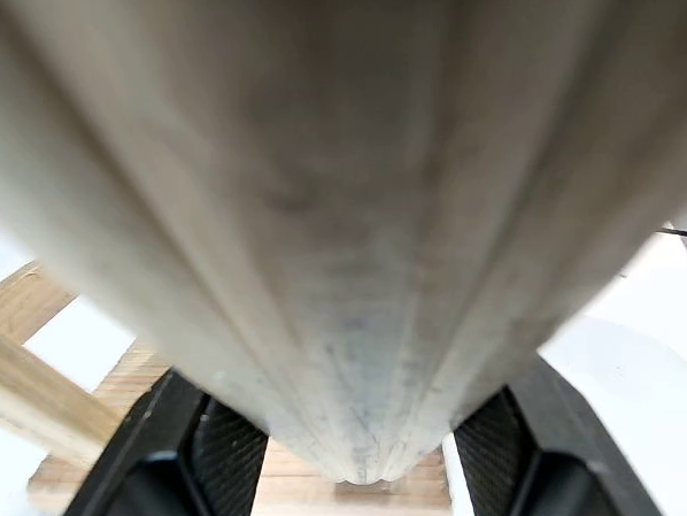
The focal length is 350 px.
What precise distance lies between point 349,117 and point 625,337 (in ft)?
1.219

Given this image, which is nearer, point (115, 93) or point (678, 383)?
point (115, 93)

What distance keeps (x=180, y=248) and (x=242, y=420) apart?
1.67 inches

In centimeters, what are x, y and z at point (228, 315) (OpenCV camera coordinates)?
(-1.6, 0.8, 4.8)

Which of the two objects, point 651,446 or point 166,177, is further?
point 651,446

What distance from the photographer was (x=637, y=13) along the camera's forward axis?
0.101 feet

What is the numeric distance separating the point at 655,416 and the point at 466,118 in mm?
314

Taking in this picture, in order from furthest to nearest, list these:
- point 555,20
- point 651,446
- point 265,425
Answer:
point 651,446 > point 265,425 > point 555,20

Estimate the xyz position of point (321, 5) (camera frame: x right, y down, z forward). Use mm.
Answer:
(-2, -20, 29)

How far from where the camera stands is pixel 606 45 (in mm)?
32

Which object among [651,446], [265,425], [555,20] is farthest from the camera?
[651,446]

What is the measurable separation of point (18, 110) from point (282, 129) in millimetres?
25

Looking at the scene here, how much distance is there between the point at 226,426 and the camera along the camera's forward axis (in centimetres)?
6.3

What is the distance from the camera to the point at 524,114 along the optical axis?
0.034 m

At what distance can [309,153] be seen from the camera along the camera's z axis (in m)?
0.035

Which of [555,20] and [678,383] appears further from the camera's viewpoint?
[678,383]

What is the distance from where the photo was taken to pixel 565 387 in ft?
0.197

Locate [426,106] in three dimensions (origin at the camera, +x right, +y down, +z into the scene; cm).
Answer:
(0.8, -1.4, 3.3)

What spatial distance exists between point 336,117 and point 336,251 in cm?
1.4

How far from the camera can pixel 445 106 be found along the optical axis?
33mm

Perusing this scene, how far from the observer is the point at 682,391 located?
250 millimetres

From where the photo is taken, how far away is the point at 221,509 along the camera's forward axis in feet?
0.203

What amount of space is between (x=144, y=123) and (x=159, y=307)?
0.024 m
